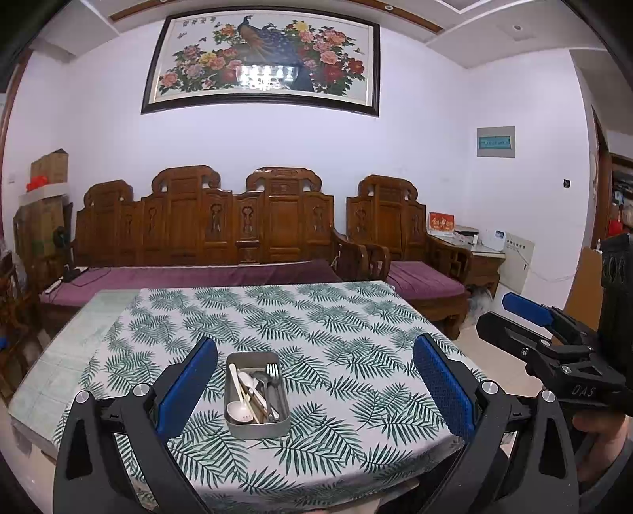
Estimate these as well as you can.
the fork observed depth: 1.7 feet
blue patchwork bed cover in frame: No
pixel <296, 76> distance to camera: 4.5 feet
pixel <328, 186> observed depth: 5.6 feet
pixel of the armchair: <403, 245>
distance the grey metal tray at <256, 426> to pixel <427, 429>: 1.1 feet
